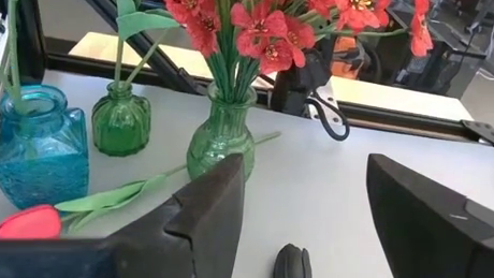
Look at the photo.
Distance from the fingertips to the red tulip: 29.6 cm.
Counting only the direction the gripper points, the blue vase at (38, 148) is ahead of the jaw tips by 15.3 cm.
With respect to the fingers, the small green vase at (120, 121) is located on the left.
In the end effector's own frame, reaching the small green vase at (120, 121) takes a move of 18.7 cm left, 9.8 cm down and 26.6 cm forward.
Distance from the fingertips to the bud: 24.6 cm.
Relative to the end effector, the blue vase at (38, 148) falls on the left.
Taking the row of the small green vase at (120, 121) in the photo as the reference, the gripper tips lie below it.
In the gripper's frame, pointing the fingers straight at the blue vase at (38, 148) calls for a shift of 20.4 cm left and 7.4 cm down.
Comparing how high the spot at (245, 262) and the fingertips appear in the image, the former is lower.
